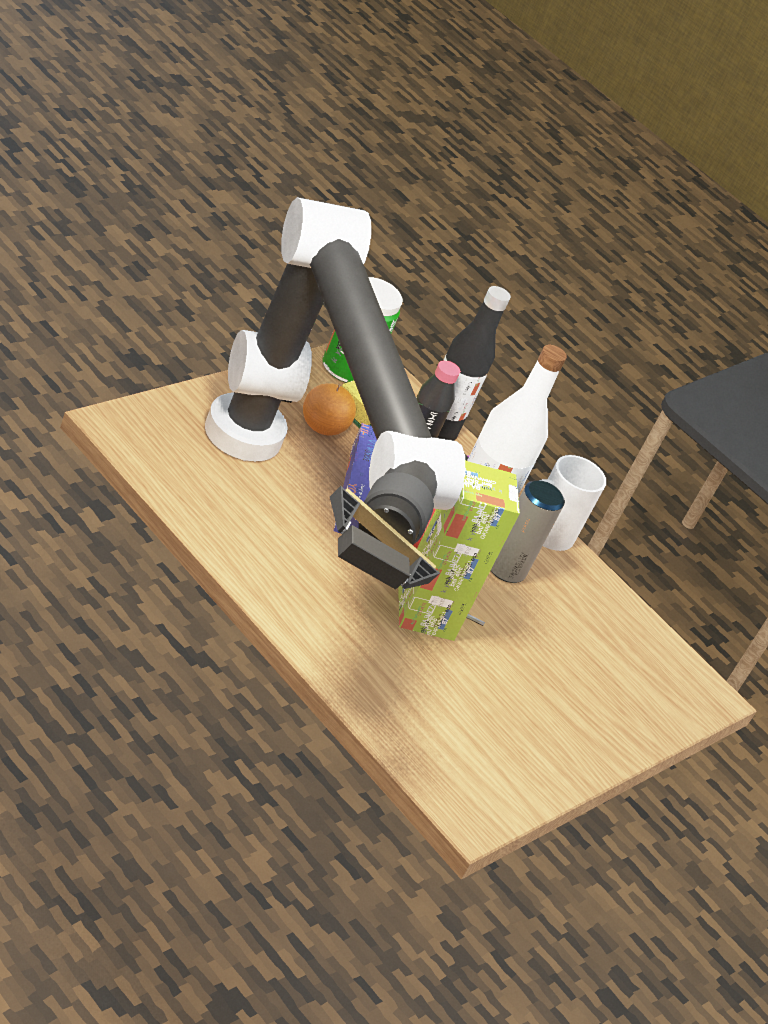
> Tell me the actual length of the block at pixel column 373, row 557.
0.3 feet
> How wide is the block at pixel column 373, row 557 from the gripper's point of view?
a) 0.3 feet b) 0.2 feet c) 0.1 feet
c
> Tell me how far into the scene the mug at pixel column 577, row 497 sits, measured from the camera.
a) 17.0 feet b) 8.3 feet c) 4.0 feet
b
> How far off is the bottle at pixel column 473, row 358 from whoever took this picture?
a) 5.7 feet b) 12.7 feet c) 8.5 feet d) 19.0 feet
c
